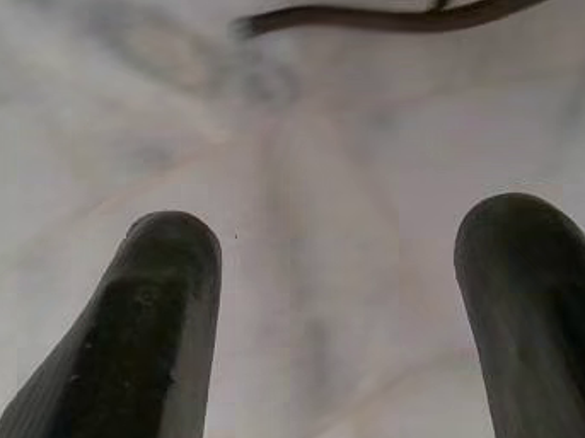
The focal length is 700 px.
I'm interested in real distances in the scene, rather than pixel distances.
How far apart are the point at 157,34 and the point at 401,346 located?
1.373 ft

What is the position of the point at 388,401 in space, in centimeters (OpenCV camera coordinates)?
(8.9, 17.0, 64.8)

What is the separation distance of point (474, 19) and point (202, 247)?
0.55 metres

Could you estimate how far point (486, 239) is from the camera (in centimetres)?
9.7

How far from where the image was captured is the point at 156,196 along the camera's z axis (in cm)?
68.7

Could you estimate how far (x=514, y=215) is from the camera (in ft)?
0.32

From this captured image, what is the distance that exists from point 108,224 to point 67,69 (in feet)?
0.63

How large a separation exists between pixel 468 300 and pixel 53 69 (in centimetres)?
72.7

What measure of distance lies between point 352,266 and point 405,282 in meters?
0.06

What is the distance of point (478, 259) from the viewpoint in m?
0.10

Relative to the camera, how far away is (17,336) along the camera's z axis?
0.64 meters

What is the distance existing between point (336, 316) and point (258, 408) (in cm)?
11.3

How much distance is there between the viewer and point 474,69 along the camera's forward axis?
2.537 ft

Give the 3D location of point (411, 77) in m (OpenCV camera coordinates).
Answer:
(0.132, -0.156, 0.762)

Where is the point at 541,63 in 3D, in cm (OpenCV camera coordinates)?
(28.4, -17.7, 78.6)

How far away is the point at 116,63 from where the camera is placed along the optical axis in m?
0.74

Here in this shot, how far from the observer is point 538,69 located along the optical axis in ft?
2.57

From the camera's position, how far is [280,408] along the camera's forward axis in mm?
641
